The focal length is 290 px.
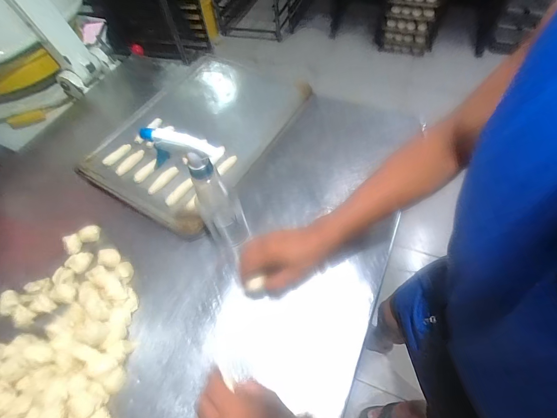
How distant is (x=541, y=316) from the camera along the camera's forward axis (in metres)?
0.205

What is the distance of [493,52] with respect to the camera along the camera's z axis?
1.880m

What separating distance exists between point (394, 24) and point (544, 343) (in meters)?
2.205

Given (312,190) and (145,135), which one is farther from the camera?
(312,190)

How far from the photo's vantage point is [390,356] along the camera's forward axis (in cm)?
110.6

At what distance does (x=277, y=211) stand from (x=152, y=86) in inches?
22.54

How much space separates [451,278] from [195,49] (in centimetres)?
219.0

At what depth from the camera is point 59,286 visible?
47.3 centimetres

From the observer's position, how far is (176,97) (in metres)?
0.716

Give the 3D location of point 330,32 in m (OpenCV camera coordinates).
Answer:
(0.393, -1.335, 2.230)

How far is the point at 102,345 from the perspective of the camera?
1.355 feet

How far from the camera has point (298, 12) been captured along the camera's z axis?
2.274 meters

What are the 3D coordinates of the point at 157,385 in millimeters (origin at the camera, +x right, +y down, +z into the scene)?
(-171, 250, 416)

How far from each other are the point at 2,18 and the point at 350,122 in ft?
2.634

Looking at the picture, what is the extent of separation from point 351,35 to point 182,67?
1.860 metres

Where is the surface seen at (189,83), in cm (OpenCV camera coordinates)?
(-22.2, -31.3, 73.5)

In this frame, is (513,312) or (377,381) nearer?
(513,312)

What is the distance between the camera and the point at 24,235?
0.563 metres

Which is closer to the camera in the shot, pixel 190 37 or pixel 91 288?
pixel 91 288

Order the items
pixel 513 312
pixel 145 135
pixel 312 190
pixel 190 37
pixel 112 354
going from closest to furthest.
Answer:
pixel 513 312, pixel 145 135, pixel 112 354, pixel 312 190, pixel 190 37

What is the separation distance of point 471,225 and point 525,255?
0.231ft

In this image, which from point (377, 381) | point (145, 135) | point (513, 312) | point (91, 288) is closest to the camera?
point (513, 312)

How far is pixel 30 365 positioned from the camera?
388 mm
